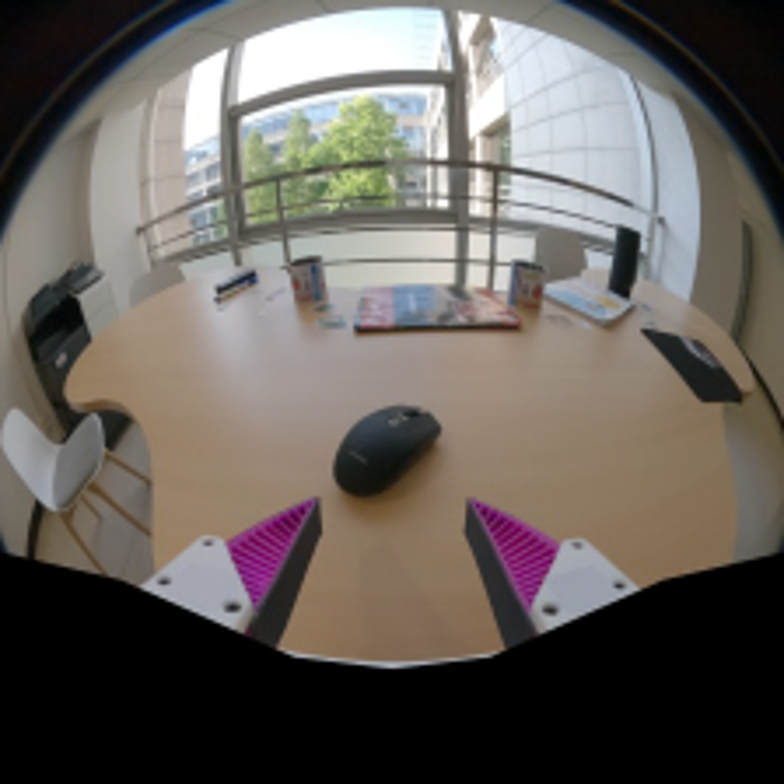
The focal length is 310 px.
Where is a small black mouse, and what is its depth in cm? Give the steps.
Pixel: (383, 446)
Endpoints: (358, 421), (405, 468)
Size in the image = √((405 - 358)² + (468 - 421)²) = 66 px
True size ≈ 5.7 cm
Distance = focal length · true size / size in the image = 310 · 5.7 / 66 = 26.8 cm
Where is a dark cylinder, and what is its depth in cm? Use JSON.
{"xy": [628, 239], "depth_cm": 55.7}
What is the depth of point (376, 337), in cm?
45.9
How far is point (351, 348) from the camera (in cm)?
43.7
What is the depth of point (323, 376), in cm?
38.4
